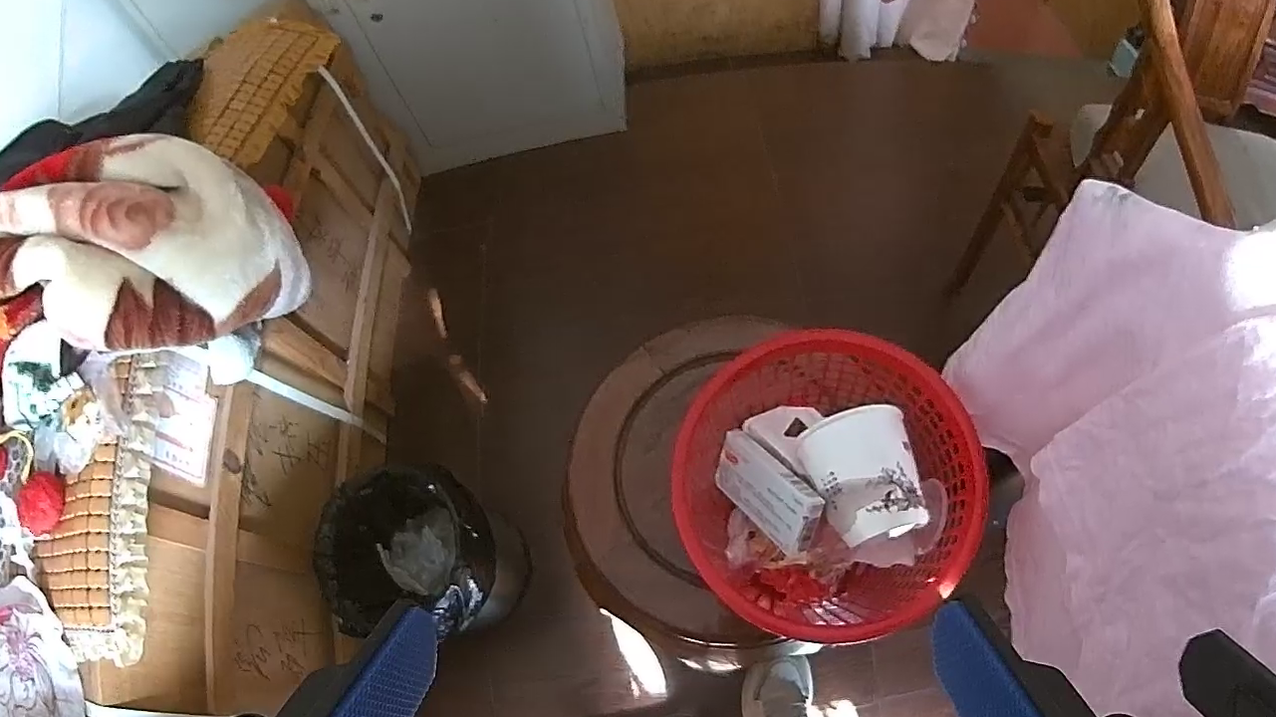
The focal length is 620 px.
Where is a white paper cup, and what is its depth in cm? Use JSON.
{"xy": [858, 456], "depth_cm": 39.0}
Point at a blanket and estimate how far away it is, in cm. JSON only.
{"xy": [182, 259], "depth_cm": 42.3}
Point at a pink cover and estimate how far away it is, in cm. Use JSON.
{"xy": [1200, 398], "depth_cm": 20.0}
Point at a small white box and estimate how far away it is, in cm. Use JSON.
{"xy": [774, 497], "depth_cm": 41.5}
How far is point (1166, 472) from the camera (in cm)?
22.1
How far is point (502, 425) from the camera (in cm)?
104.9
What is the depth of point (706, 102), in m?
1.28
